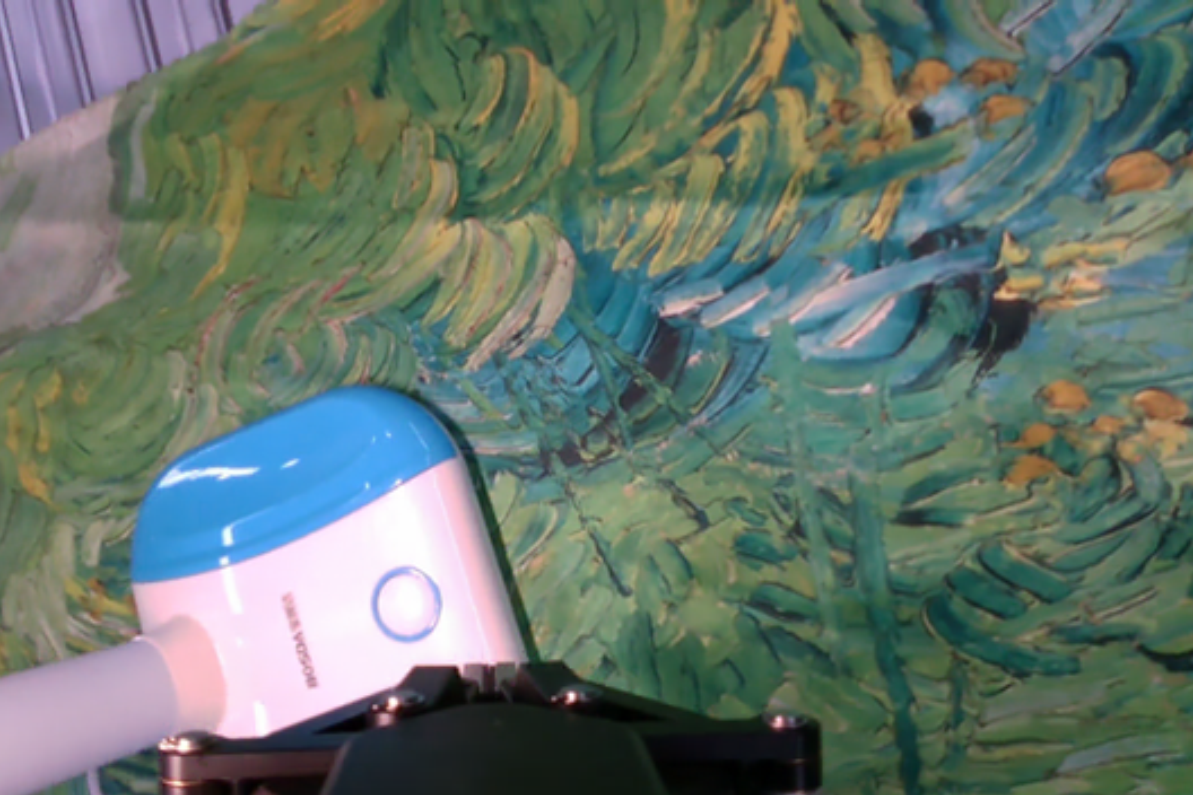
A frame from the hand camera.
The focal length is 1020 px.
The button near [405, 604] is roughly 1 in across.
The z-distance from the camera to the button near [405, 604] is 14 in.
